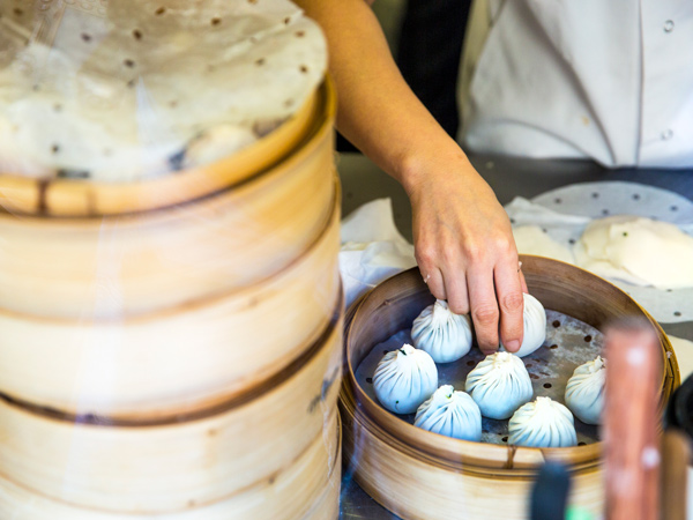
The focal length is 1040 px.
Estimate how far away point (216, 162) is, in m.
0.541
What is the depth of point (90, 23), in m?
0.589
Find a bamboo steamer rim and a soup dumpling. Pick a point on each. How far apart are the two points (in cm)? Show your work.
Bamboo steamer rim: at (464, 447), depth ~ 73.6 cm
Soup dumpling: at (542, 425), depth ~ 78.9 cm
Gap in the image plane ~ 6.5 cm
Depth gap = 78.9 - 73.6 = 5.3 cm
Straight-line distance = sqrt(gap in the image plane**2 + depth gap**2) = sqrt(6.5**2 + 5.3**2) = 8.4 cm
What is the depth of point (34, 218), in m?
0.533
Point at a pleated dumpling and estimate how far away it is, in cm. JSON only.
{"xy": [451, 415], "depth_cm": 79.3}
